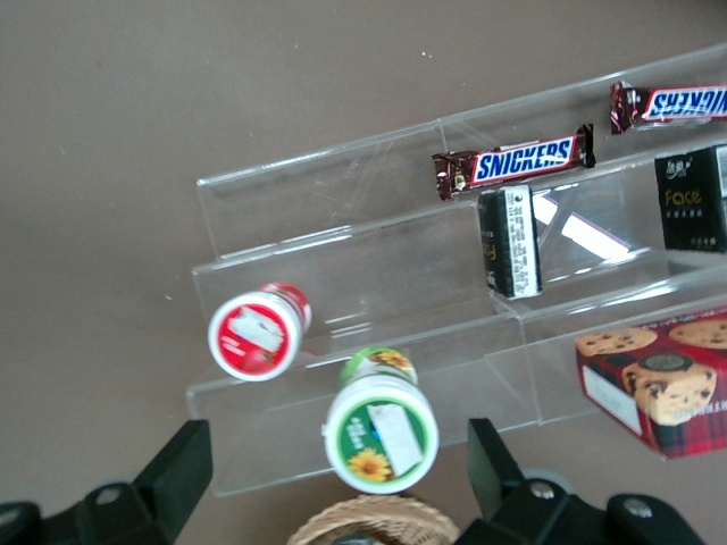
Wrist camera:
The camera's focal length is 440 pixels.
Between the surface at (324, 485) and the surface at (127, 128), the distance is 41 cm.
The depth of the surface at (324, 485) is 46 cm.
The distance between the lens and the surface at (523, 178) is 39 cm.
